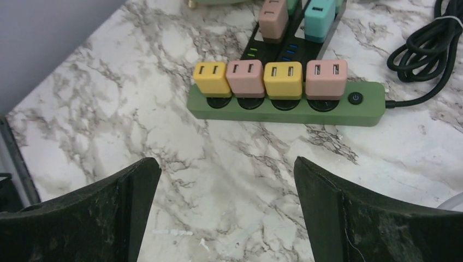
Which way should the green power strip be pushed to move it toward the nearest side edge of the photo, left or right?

right

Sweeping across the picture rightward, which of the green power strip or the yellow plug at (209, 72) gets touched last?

the green power strip

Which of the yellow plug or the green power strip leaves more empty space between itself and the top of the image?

the green power strip

